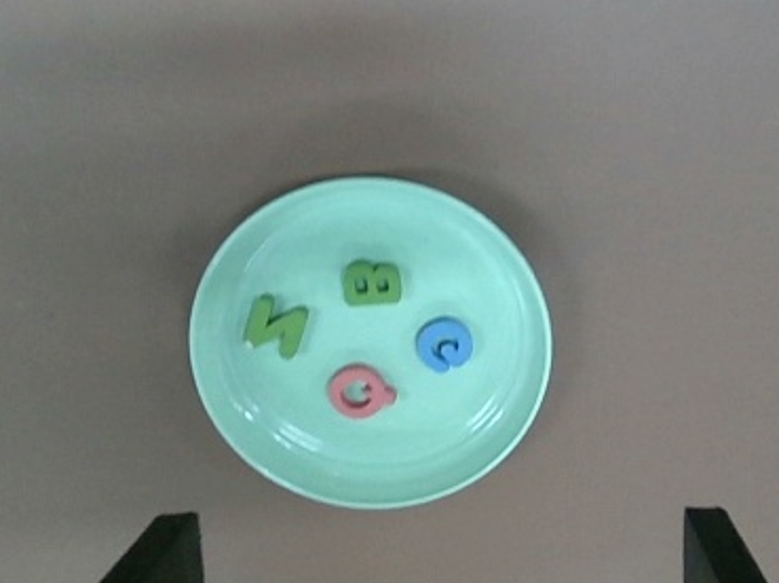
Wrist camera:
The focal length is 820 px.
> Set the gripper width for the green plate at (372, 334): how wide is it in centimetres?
19.6 cm
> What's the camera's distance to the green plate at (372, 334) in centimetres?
47.0 cm
